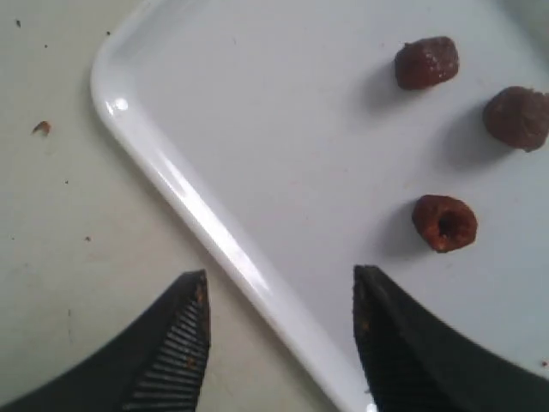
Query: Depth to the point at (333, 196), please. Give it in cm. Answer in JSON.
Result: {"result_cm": 21.1}
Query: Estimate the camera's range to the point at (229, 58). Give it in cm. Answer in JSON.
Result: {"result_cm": 20.7}
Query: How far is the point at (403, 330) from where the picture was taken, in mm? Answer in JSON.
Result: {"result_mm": 82}
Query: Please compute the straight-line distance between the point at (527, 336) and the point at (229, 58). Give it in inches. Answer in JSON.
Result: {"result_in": 7.8}
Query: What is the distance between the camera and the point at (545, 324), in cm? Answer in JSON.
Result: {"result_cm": 20.4}
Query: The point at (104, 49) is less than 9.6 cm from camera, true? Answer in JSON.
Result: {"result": false}
